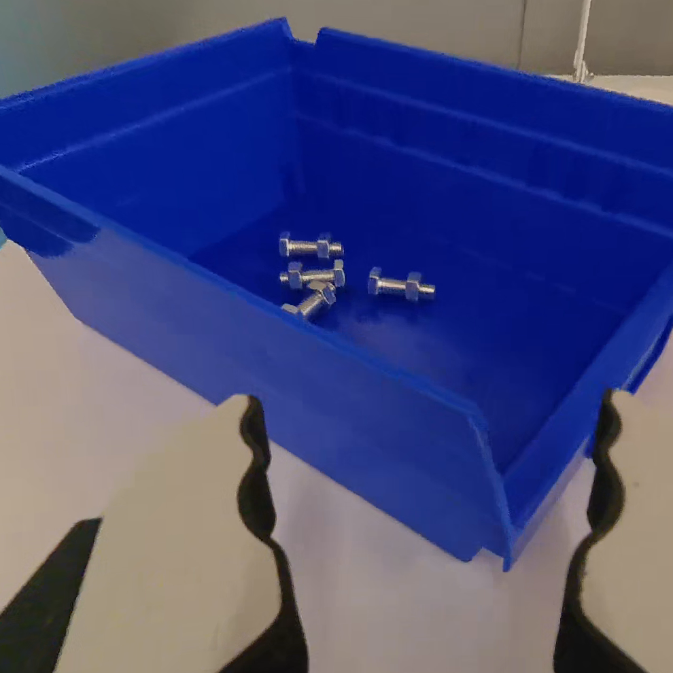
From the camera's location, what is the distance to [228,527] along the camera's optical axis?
0.282 ft

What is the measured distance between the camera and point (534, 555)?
192 mm

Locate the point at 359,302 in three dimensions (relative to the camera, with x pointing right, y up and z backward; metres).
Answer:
(0.017, 0.015, -0.327)

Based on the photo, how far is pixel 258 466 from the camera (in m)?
0.10

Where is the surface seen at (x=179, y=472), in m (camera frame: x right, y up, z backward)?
(-0.027, -0.026, -0.102)

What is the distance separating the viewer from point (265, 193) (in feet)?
1.35

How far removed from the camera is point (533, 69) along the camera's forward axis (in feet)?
2.02

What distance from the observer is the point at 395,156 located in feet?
1.20

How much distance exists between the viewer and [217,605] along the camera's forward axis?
7.2cm

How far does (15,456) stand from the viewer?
0.889ft

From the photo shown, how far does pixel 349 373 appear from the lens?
0.519 ft
